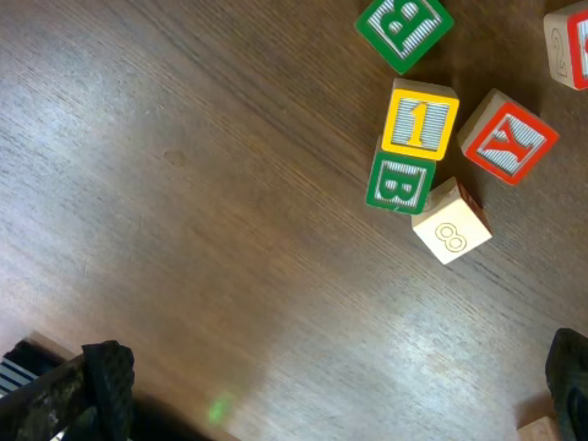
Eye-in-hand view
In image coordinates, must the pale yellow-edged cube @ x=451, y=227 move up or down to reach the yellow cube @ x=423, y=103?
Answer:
up
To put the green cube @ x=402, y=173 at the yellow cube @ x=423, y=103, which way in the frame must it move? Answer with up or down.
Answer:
up
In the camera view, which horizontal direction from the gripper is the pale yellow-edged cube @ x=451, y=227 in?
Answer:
right
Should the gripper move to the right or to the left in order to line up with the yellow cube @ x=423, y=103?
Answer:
right
